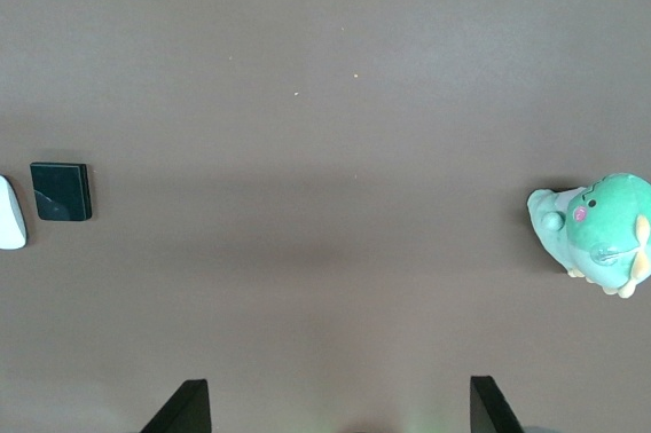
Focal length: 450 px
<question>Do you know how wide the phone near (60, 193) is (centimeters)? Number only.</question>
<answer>7.7</answer>
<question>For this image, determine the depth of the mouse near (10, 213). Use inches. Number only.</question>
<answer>25.4</answer>
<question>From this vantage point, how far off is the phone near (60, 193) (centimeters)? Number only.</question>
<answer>63.2</answer>
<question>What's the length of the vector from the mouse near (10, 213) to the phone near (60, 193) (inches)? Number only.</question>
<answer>3.4</answer>
